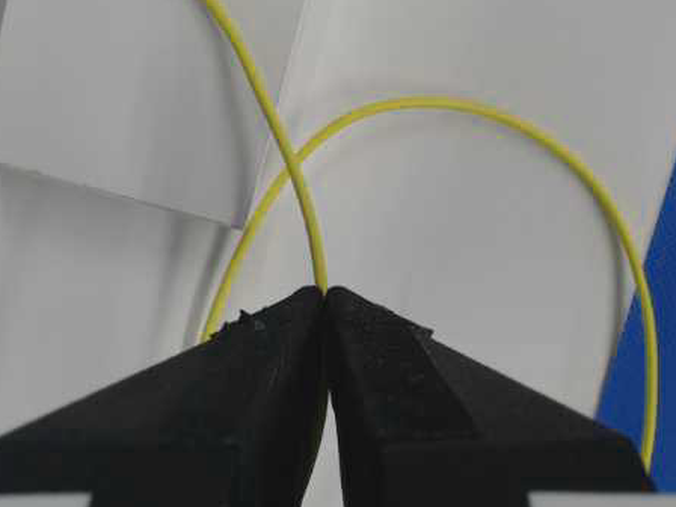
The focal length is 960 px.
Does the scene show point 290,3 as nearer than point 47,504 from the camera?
No

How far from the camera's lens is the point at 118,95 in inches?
7.18

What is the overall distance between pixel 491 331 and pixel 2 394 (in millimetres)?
113

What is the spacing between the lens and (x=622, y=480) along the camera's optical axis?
73 mm

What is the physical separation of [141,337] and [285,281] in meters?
0.035

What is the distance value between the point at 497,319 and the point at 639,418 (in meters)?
0.043

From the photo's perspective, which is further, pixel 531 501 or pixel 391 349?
pixel 391 349

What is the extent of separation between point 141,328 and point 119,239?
0.021 meters

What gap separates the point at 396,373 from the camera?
107 mm

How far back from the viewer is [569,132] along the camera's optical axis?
0.727 ft

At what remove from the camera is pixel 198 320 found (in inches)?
8.51

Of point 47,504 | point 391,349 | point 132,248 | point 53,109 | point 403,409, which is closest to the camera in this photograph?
point 47,504

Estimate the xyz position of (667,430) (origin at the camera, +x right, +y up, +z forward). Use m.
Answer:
(0.080, -0.043, 0.235)

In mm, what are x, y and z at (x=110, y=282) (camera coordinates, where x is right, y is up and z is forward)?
(-51, -7, 213)

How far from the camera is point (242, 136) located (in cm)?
18.7

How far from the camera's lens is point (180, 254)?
214mm

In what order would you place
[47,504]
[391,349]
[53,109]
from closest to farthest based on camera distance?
[47,504] → [391,349] → [53,109]

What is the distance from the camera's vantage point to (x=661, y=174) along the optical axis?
0.739ft

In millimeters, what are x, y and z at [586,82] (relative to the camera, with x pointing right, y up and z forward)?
(56, 39, 220)

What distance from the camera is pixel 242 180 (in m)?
0.189

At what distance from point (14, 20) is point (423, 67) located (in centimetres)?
8.8

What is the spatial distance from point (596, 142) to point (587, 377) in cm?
5.6

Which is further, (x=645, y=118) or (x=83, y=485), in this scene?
(x=645, y=118)
